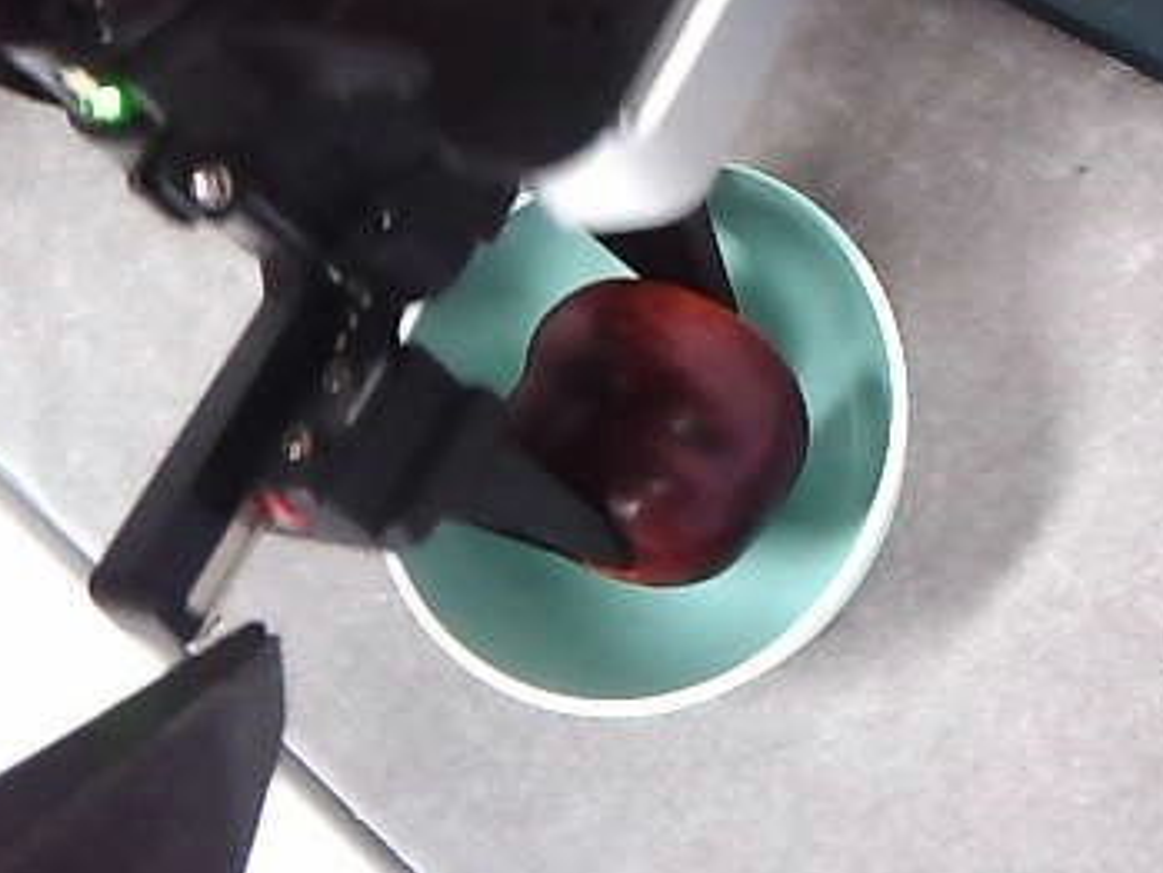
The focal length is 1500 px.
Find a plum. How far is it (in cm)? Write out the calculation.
Position in the image: (658, 404)
Edge pixels: (583, 287), (743, 549)
Span in the image = √((743 - 583)² + (549 - 287)²) = 307 px
Actual span ≈ 6.0 cm
Depth = focal length · actual span / span in the image = 1500 · 6.0 / 307 = 29.3 cm
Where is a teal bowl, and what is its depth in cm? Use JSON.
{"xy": [561, 638], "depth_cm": 31.5}
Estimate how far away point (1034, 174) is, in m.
0.359
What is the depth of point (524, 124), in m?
0.169
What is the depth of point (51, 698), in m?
0.394
